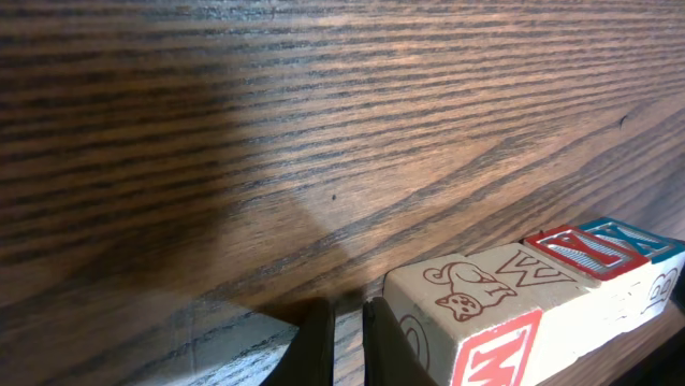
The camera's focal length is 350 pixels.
Looking through the camera, the spot at pixel [345, 52] is about 2.9 inches away.
The spot at pixel [610, 274] appears at a camera distance of 4.4 inches.
From the lens, the spot at pixel [511, 329] is about 3.5 inches away.
From the camera's viewpoint, the closer of the spot at pixel [300, 68] and the spot at pixel [574, 287] is the spot at pixel [300, 68].
Looking through the camera, the spot at pixel [250, 275] is about 3.2 inches away.
Along the camera's viewing axis, the spot at pixel [363, 212] is 3.6 inches out.
In the real scene, the spot at pixel [345, 52] and the spot at pixel [250, 275] are separated by 2.2 inches, point to point.
